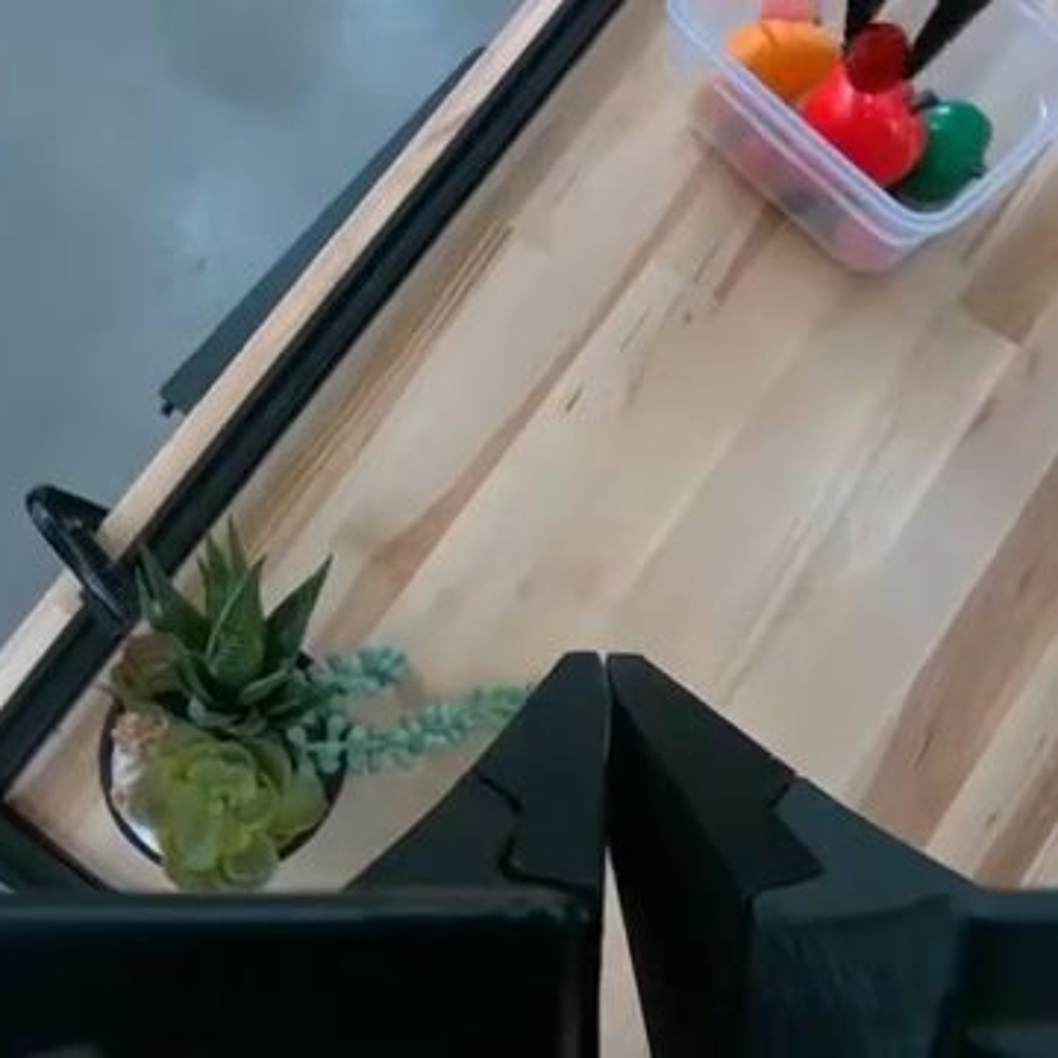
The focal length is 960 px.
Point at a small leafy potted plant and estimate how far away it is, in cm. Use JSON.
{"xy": [236, 736], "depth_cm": 37.2}
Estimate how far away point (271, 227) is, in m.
1.476
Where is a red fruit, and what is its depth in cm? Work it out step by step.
Position in the image: (868, 121)
Endpoints: (824, 81), (919, 160)
Size in pixels = √((919 − 824)² + (160 − 81)²) = 124 px
Real size ≈ 5.8 cm
Depth = focal length × real size ÷ size in pixels = 960 × 5.8 ÷ 124 = 44.9 cm
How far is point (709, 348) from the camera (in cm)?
47.4
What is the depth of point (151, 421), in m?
1.419
